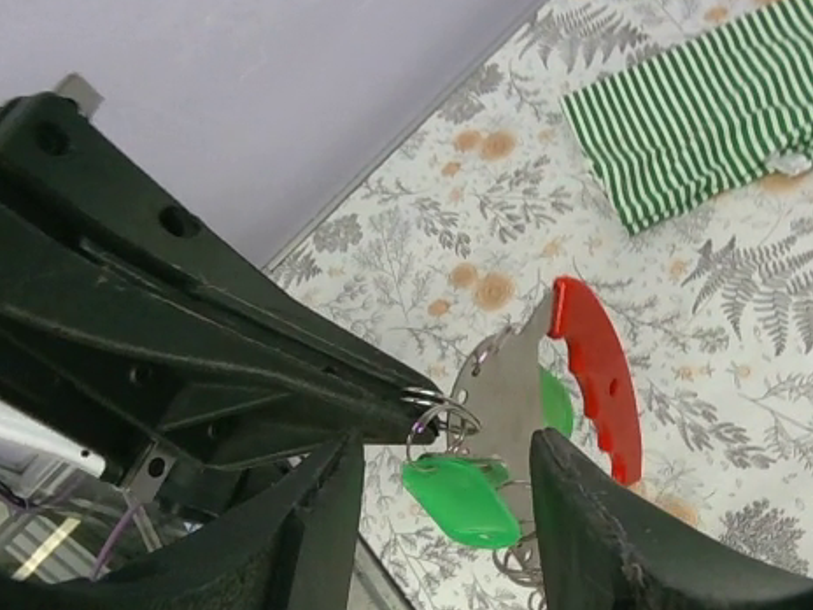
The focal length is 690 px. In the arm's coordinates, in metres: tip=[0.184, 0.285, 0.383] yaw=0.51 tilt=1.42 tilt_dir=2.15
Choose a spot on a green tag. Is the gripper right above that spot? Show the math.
Green tag: pixel (454, 489)
Spot straight below the gripper: (507, 494)
Error right in the image ≈ -0.012 m
Error up in the image ≈ 0.001 m
Image right, in the arm's axes = (cos(yaw), sin(yaw)) = (cos(0.51), sin(0.51)) = (0.873, 0.488)
Image up, in the arm's axes = (-sin(yaw), cos(yaw)) = (-0.488, 0.873)
Move = error right × image right + error up × image up = -0.012 × (0.873, 0.488) + 0.001 × (-0.488, 0.873) = (-0.011, -0.005) m
New position = tip + move = (0.184, 0.285) + (-0.011, -0.005) = (0.173, 0.280) m
Distance to move = √((-0.011)² + (-0.005)²) = 0.012 m
Lined up (within 0.02 m)? 0.012 < 0.02, so yes
